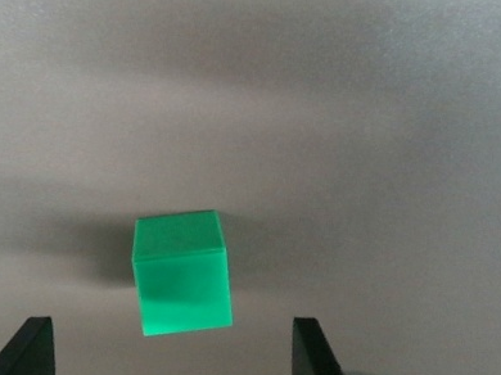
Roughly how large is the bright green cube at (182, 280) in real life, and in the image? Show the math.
Real size ≈ 4.5 cm
Edge pixels: (174, 215), (188, 330)
Apparent size = √((188 − 174)² + (330 − 215)²) = 116 px
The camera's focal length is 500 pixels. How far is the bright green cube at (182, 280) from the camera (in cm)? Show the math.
Distance from the camera = focal length × real size / apparent size = 500 × 4.5 / 116 = 19.4 cm
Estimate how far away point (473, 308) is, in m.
0.234
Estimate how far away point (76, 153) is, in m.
0.196
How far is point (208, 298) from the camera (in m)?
0.181
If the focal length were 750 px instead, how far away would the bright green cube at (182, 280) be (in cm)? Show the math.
Distance from the camera = focal length × real size / apparent size = 750 × 4.5 / 116 = 29.1 cm
